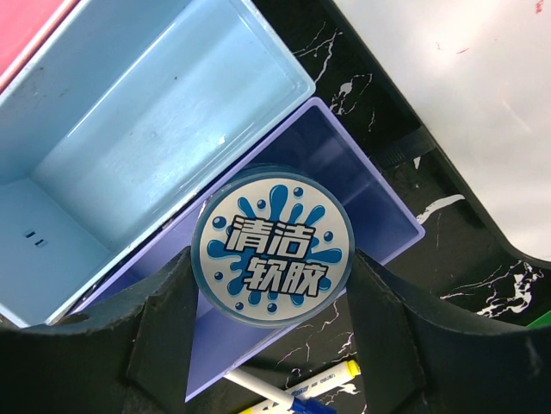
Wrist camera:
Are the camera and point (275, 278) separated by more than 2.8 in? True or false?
True

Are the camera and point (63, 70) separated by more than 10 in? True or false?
False

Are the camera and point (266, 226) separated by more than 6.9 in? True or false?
False

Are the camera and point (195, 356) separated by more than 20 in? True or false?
False

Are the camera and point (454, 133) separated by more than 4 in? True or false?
True

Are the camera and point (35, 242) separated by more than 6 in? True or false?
True

